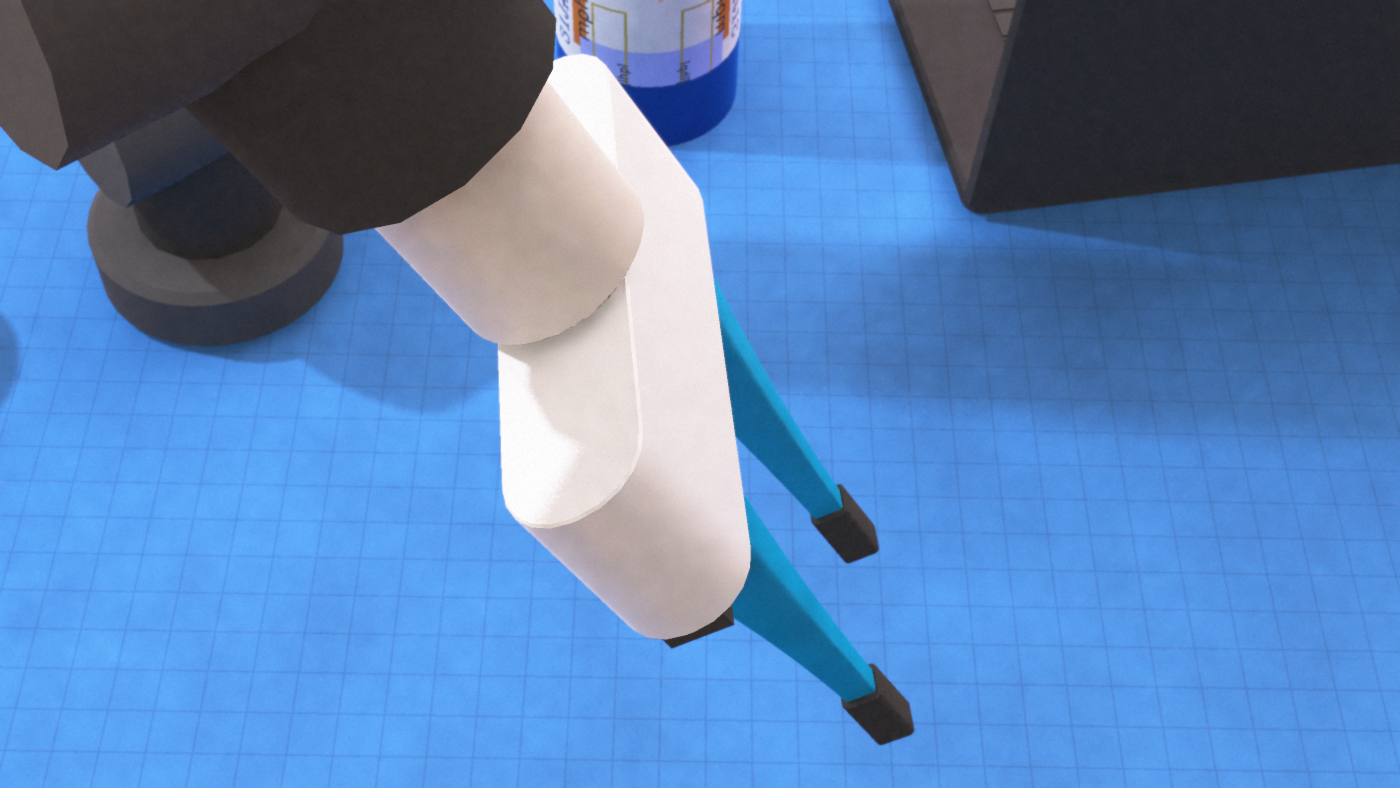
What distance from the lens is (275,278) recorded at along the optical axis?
0.804 meters

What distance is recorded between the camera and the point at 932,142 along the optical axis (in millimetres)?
909

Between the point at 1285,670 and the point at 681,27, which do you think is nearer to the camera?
the point at 1285,670

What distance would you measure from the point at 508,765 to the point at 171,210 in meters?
0.273

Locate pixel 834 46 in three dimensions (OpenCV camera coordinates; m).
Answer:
(0.068, -0.175, 0.949)

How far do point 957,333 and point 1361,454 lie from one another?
0.179 metres

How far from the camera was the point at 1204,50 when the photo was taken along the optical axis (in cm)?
80.2

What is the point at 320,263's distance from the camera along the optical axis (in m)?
0.823

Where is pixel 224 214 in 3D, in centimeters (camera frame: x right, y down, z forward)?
(-20.0, -7.5, 79.0)

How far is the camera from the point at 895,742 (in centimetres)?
71.3

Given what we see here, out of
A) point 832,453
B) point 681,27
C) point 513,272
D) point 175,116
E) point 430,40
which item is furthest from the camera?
point 681,27

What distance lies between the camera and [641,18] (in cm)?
83.8

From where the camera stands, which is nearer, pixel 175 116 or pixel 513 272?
pixel 513 272

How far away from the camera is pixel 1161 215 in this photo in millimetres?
883

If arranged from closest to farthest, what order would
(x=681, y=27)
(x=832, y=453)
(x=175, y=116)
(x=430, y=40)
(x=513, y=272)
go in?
(x=430, y=40)
(x=513, y=272)
(x=175, y=116)
(x=832, y=453)
(x=681, y=27)

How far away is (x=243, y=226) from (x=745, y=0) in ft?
1.001

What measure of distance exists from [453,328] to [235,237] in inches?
3.99

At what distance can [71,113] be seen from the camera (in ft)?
0.933

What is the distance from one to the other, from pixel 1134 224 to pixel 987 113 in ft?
0.343

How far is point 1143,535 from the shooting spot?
2.536 ft

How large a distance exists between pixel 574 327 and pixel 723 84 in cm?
53.2

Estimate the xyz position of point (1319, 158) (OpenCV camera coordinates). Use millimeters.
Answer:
(293, -111, 888)

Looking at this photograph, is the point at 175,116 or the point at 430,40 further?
the point at 175,116
